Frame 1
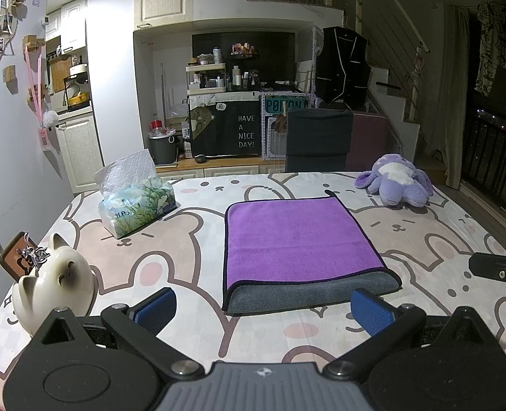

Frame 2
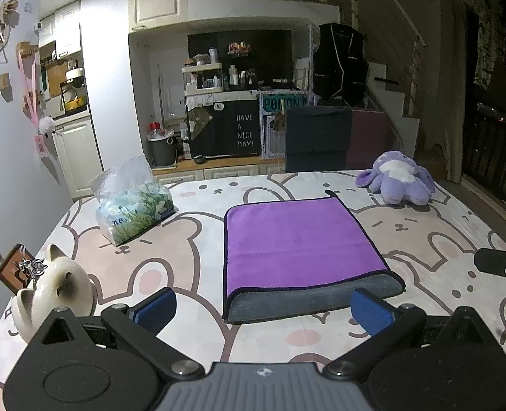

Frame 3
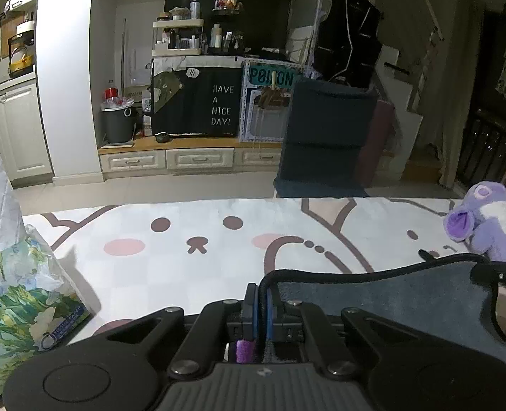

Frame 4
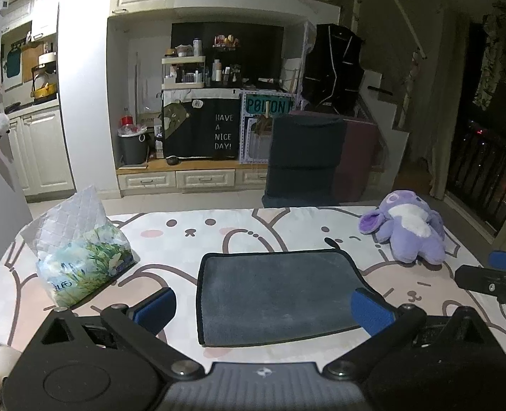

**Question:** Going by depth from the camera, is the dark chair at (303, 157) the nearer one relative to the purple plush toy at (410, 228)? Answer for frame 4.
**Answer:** Nope.

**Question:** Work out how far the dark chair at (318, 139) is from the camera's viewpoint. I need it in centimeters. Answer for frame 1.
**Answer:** 138.2 cm.

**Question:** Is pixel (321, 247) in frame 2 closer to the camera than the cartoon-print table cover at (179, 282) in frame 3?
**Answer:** Nope.

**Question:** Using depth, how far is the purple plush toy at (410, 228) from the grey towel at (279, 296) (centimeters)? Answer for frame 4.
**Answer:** 33.4 cm.

